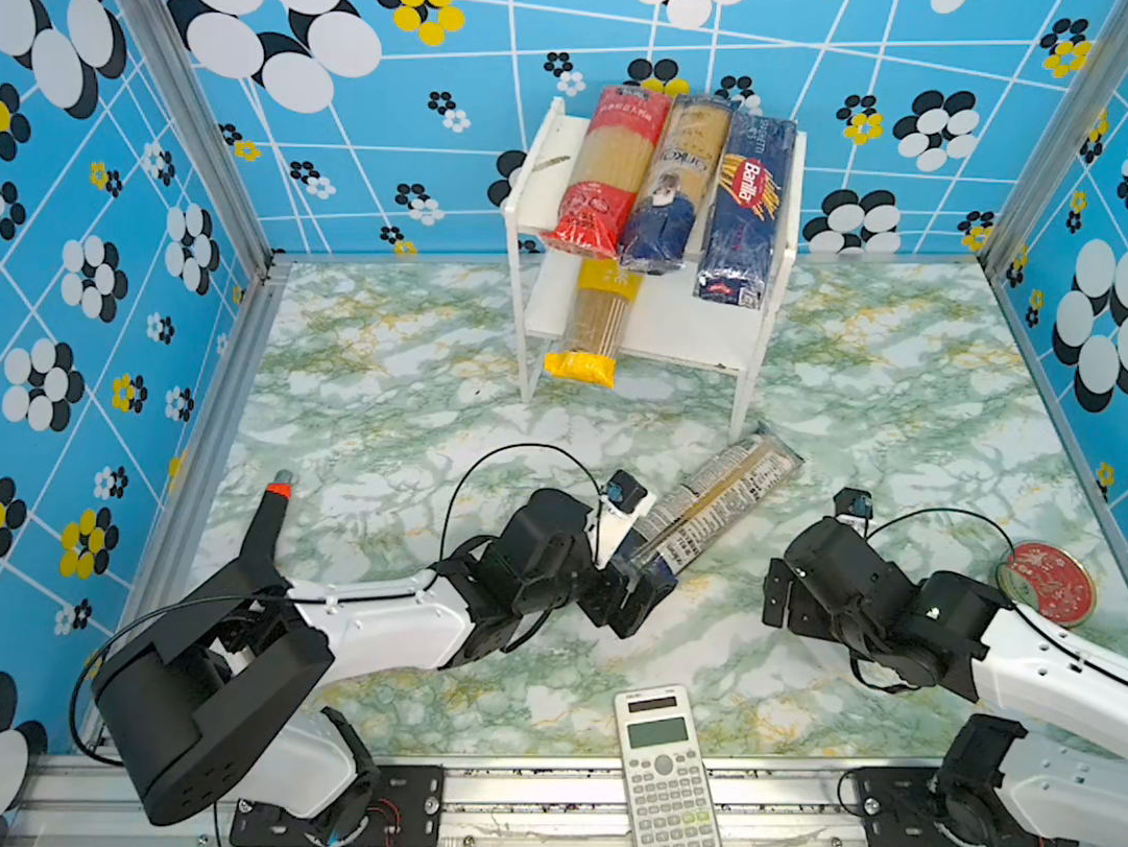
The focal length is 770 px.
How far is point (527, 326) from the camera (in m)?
0.929
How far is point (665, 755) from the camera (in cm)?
77.0
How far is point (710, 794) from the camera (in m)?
0.747
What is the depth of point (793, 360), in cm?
110.2
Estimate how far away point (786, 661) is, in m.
0.845
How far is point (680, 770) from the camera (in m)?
0.761
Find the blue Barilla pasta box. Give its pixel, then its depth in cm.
(753, 170), 78.9 cm
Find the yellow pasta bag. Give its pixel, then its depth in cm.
(608, 293), 92.5 cm
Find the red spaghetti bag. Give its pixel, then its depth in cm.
(593, 216), 74.1 cm
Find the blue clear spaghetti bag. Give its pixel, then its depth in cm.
(681, 167), 80.8 cm
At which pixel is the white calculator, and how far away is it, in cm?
(668, 785), 75.1 cm
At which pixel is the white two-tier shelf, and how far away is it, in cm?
(660, 326), 92.4 cm
